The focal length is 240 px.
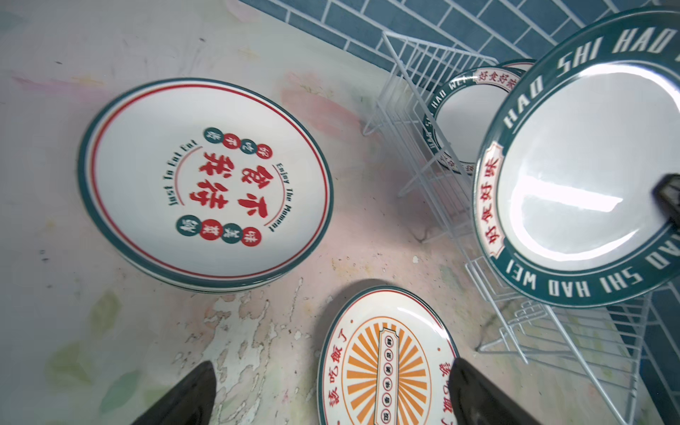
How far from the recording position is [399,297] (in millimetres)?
281

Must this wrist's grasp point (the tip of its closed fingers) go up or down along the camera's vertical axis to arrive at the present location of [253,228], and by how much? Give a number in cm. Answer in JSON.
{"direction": "up", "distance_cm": 5.4}

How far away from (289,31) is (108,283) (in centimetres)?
44.4

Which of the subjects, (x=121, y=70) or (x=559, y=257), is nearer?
(x=559, y=257)

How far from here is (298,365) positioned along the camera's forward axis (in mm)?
223

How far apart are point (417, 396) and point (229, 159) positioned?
304 mm

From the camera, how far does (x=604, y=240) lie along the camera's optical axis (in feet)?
0.558

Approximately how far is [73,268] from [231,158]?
146 millimetres

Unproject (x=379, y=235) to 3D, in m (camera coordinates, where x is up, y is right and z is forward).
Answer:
(-0.005, 0.066, 0.324)

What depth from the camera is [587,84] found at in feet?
0.464

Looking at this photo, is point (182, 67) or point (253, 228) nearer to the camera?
point (253, 228)

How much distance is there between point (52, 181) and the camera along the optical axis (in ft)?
0.644

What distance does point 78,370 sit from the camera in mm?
163

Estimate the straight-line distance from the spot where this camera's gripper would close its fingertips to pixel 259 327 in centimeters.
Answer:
14.6

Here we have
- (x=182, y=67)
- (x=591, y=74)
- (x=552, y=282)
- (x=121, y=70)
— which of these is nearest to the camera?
(x=591, y=74)

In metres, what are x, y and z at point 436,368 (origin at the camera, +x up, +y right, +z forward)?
(-0.147, 0.123, 0.276)

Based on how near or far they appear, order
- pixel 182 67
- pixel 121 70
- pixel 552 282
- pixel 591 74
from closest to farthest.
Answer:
1. pixel 591 74
2. pixel 552 282
3. pixel 121 70
4. pixel 182 67

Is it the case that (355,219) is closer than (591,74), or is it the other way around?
(591,74)

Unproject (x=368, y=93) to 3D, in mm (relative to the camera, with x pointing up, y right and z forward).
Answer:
(244, 72, 448)

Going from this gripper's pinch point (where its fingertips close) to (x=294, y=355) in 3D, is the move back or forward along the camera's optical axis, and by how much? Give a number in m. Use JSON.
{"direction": "forward", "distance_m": 0.130}

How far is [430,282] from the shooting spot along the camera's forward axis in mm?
332

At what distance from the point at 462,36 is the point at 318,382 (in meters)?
0.652

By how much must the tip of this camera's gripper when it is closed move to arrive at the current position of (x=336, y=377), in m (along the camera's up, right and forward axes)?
(-0.076, 0.006, 0.130)

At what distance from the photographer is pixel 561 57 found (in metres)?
0.132

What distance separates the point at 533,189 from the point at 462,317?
0.226m

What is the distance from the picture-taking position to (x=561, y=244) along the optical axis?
0.558ft

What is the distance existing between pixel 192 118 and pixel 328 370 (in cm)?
26.1
